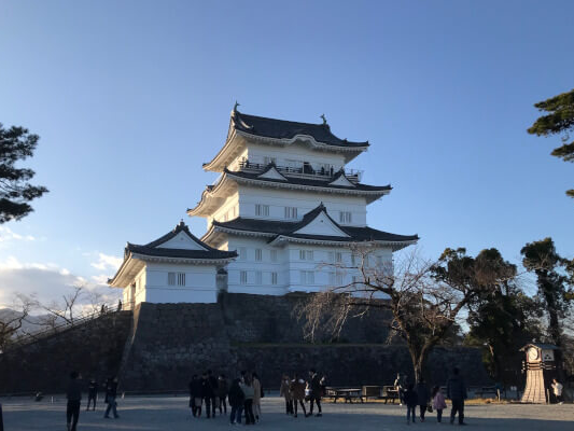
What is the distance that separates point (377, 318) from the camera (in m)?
36.5

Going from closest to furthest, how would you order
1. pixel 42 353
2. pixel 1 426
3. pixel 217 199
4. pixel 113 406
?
pixel 1 426 < pixel 113 406 < pixel 42 353 < pixel 217 199

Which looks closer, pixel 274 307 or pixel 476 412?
pixel 476 412

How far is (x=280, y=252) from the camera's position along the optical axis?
3719 centimetres

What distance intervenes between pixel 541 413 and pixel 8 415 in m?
15.9

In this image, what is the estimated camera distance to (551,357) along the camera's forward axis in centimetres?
2067

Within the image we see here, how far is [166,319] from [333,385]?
9.46m

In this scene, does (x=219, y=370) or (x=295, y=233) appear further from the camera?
(x=295, y=233)

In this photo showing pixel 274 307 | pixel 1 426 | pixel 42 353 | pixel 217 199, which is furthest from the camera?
pixel 217 199

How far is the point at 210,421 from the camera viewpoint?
618 inches

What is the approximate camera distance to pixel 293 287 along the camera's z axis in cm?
3569

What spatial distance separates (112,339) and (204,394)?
51.9 ft

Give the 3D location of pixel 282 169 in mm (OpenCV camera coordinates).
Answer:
(-306, -3229, 41187)

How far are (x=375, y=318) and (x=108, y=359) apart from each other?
16.1m

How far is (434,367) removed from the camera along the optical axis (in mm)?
33102

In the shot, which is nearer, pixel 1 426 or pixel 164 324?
pixel 1 426

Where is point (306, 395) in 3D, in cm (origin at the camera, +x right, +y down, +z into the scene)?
(58, 544, 1760)

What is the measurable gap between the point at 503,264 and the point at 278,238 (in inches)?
577

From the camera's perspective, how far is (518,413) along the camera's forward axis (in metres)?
16.9

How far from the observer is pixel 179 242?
106 feet

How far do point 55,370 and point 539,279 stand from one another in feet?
93.0

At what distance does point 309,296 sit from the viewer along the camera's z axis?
114 ft

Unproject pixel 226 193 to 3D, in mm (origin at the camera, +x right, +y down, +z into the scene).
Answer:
(-4186, -1532, 40481)
